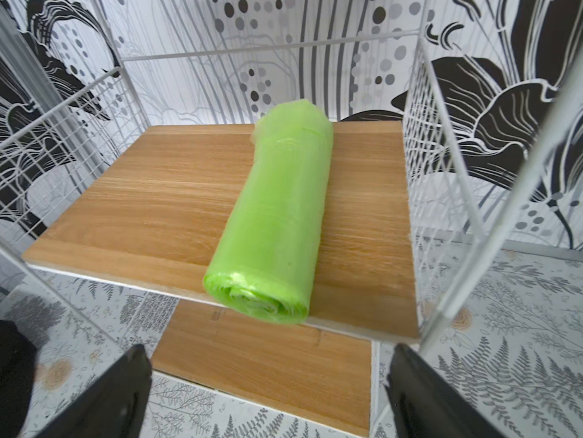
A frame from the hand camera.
Prompt: how much do we shift the wrist sideways to center the fingers on the stickered green roll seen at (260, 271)
Give it in cm.
Response: left: 0.5 cm

Prompt: Gripper-to-bottom board seen at (299, 370) alignment offset, please. Give it in cm.
Response: right: 3.6 cm and down: 24.7 cm

Prompt: Along the line the hand is pointing, how far ahead of the fingertips does the bottom board seen at (299, 370) lie in cm?
Response: 16.2 cm

Prompt: how far up or down should you move the gripper, in its own frame, to line up on the stickered green roll in cm?
Response: up: 0.3 cm

Prompt: In the direction the fingers point, how far is the stickered green roll ahead of the jaws in cm?
Response: 3.9 cm

